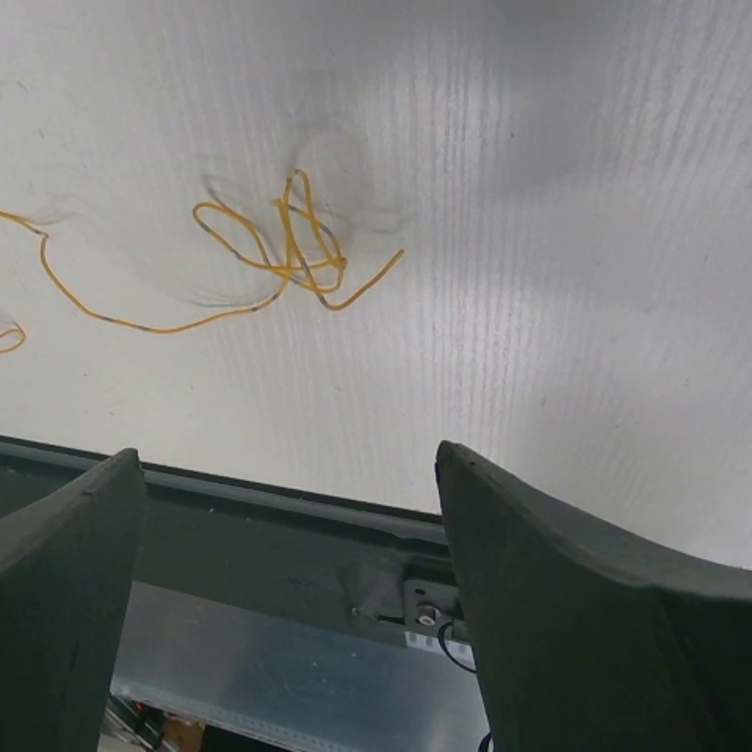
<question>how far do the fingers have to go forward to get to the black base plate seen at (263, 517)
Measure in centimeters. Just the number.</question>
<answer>8.4</answer>
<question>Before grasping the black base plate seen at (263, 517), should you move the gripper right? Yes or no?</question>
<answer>no</answer>
